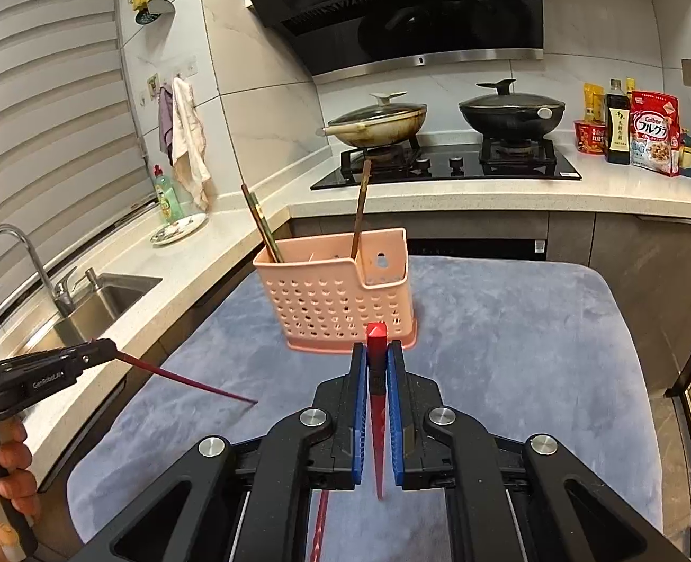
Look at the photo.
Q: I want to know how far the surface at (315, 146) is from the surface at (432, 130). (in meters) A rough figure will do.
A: 0.48 m
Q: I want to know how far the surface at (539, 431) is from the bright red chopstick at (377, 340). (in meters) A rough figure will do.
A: 0.28 m
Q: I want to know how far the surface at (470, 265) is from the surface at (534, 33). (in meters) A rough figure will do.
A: 0.89 m
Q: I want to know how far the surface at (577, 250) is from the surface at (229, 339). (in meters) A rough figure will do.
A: 0.78 m
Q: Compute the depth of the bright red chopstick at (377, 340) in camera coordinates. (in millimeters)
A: About 114 mm from the camera.
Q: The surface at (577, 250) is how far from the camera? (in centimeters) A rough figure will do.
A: Maybe 65 cm.
